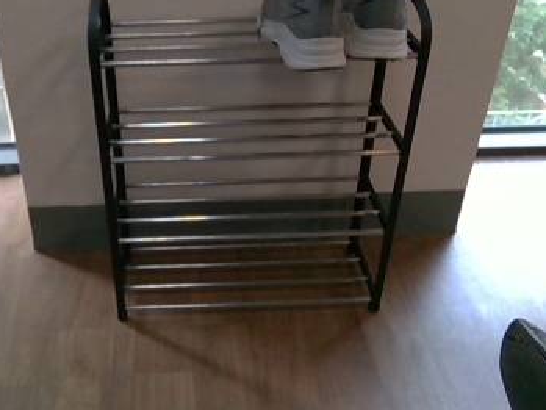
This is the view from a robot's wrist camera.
Prompt: In the actual world, the surface at x=271, y=376 is how far from the surface at x=323, y=348, in m?
Response: 0.115

Prompt: Let me know the depth of the surface at x=340, y=323. [m]
Response: 1.157

Prompt: Estimate how far from the lens the surface at x=116, y=50 is. [m]
Response: 1.043

Prompt: the depth at the surface at x=271, y=376, in m?
Response: 1.033

Prompt: How far is the surface at x=74, y=205 from me, looking through this camera, in m?
Response: 1.268

Prompt: what is distance of the surface at x=323, y=348 to the camera
[m]
Response: 1.099

Prompt: From where this photo was taken, how far away is the surface at x=124, y=363, in m?
Response: 1.023

Prompt: The surface at x=108, y=91 is how far from the camera, in m?
Response: 1.137

